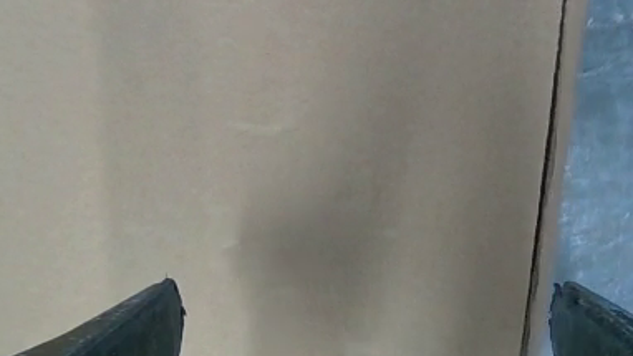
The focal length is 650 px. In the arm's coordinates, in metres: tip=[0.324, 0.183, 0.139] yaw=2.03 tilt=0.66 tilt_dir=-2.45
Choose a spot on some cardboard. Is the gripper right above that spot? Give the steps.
Cardboard: at (259, 67)
Going straight down, the gripper lands at: (414, 202)
Error right in the image ≈ -0.063 m
Error up in the image ≈ 0.051 m
Image right, in the arm's axes = (cos(yaw), sin(yaw)) = (cos(2.03), sin(2.03)) = (-0.443, 0.896)
Image up, in the arm's axes = (-sin(yaw), cos(yaw)) = (-0.896, -0.443)
Move = error right · image right + error up · image up = -0.063 · (-0.443, 0.896) + 0.051 · (-0.896, -0.443) = (-0.018, -0.079) m
New position = tip + move = (0.324, 0.183) + (-0.018, -0.079) = (0.306, 0.104) m
Distance to move = √((-0.018)² + (-0.079)²) = 0.081 m
Lined up (within 0.02 m)? 0.081 ≥ 0.02, so no
